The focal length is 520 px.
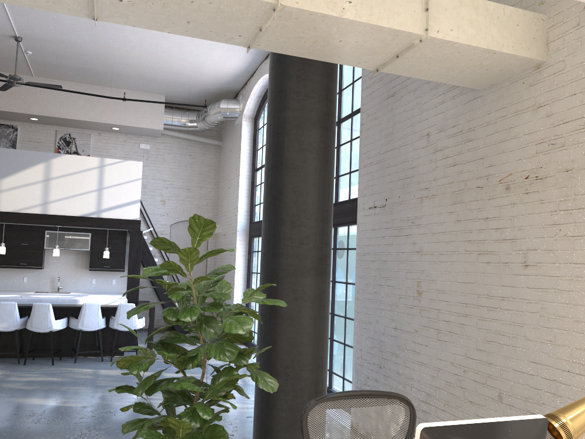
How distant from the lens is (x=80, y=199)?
9.37m

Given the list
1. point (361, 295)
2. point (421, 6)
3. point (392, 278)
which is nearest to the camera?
point (421, 6)

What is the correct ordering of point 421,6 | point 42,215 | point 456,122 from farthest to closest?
point 42,215
point 456,122
point 421,6

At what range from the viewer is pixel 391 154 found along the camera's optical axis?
4.96 m

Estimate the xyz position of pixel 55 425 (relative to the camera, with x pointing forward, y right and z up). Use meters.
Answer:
(5.13, -2.35, -2.05)

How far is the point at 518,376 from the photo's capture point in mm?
3261

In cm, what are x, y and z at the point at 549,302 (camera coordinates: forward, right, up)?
(308, 153, -49)

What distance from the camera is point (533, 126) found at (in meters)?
3.29

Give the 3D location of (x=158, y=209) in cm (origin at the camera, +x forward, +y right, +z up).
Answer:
(1248, -323, 25)

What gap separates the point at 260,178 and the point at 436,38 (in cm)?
765

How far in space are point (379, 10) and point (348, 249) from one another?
3.86m

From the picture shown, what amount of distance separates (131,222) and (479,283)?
7.36 meters

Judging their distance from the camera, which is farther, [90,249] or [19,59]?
[90,249]

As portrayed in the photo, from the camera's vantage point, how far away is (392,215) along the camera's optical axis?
486cm

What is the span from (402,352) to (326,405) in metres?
2.34

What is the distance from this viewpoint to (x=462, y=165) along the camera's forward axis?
394 cm

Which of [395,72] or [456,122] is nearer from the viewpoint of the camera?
[395,72]

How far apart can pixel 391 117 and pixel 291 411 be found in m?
2.89

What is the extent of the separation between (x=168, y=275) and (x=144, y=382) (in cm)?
1142

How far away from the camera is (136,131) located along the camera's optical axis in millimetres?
12048

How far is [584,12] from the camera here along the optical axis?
118 inches

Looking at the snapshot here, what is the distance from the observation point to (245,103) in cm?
1070

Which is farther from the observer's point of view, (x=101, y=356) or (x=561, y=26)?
(x=101, y=356)
